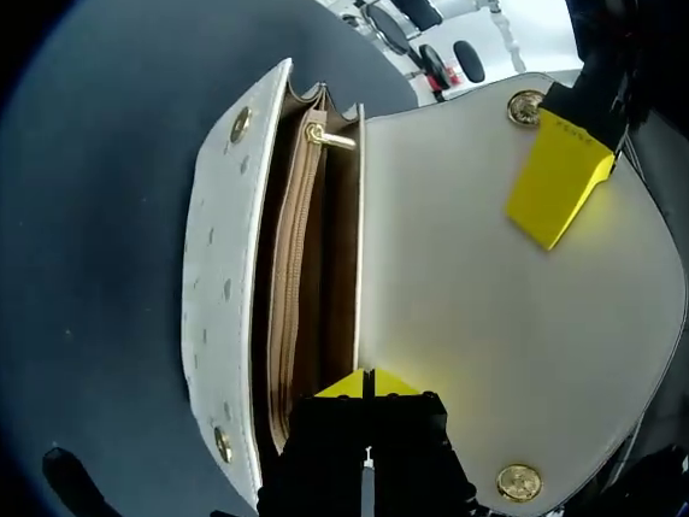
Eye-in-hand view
Input: Please tell me the depth of pixel (419, 80) as seen from the camera. Answer in inches. Roughly is fine.
Output: 97
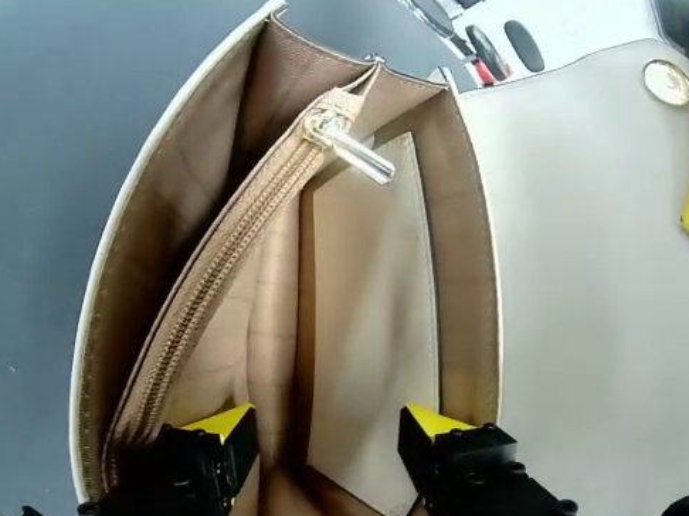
Input: Please tell me the depth of pixel (435, 260) as seen from the camera. Answer in inches. Roughly is fine.
Output: 5
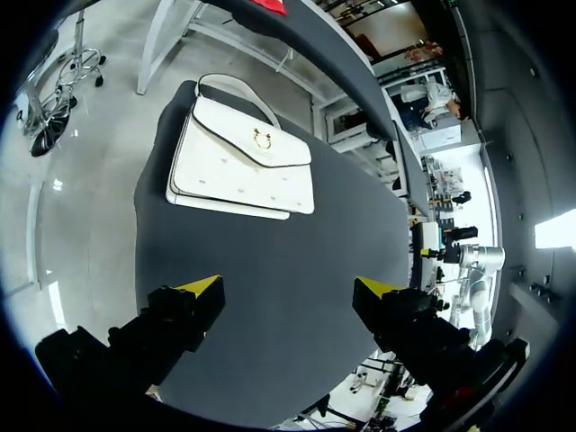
Input: Please tell me the depth of pixel (329, 314) as seen from the camera. Answer in inches. Roughly is fine.
Output: 15
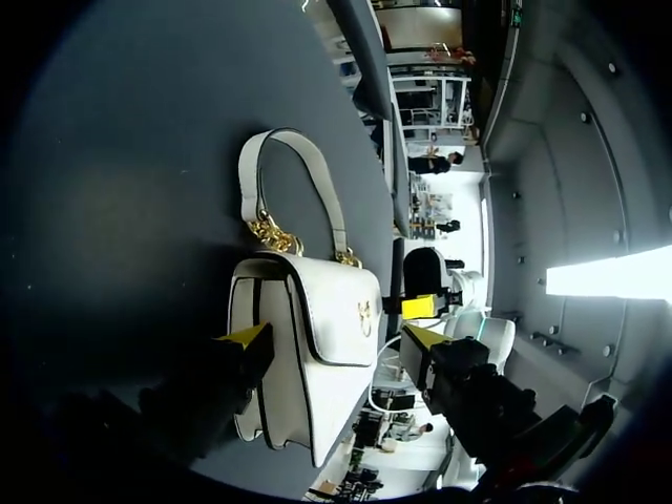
Input: Please tell me the depth of the bag at (305, 357) as seen from the camera. Answer in inches. Roughly is fine.
Output: 4
